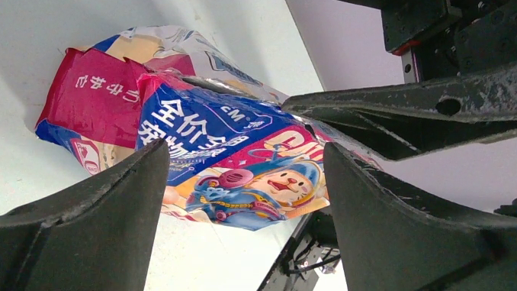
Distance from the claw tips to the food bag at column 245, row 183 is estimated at 18.6 cm.
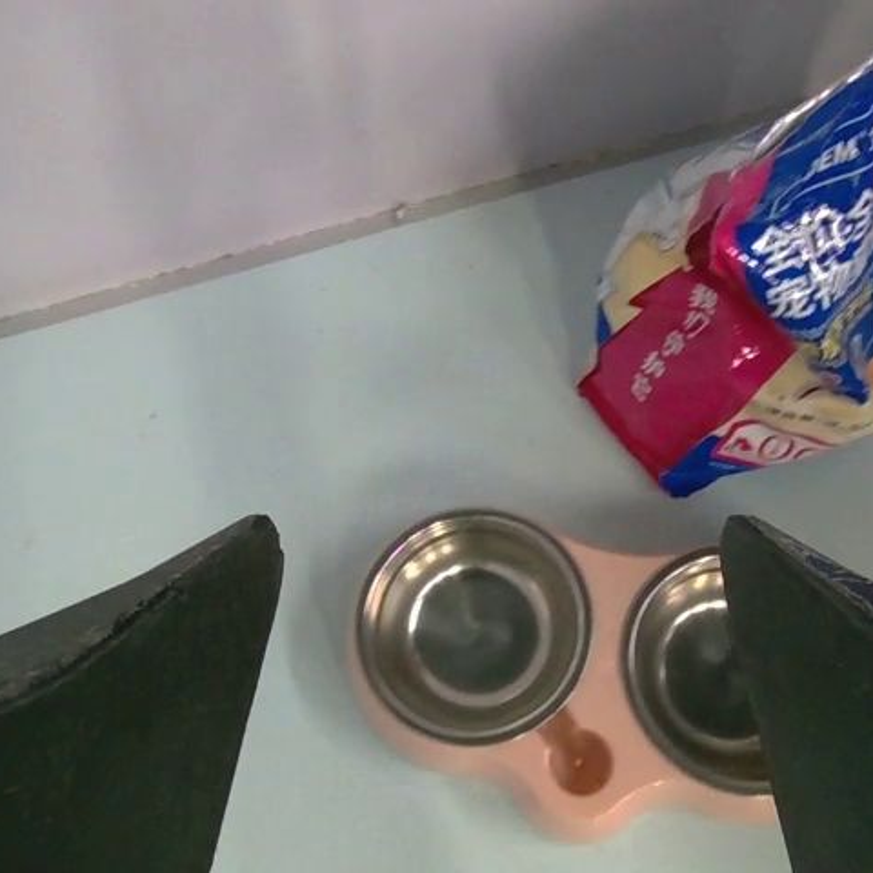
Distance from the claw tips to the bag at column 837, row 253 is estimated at 26.1 cm.
